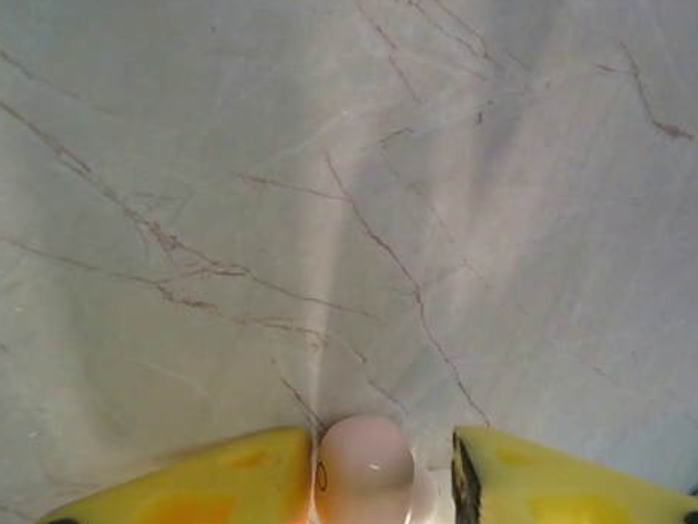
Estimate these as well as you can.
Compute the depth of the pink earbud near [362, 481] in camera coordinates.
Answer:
roughly 8.5 cm
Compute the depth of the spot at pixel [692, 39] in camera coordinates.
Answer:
roughly 9.6 cm
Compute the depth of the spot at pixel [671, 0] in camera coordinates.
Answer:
roughly 9.1 cm
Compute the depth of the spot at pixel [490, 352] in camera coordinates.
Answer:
roughly 10.5 cm
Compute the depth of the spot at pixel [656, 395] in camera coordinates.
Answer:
roughly 13.8 cm
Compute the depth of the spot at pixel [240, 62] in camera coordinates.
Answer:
roughly 6.6 cm
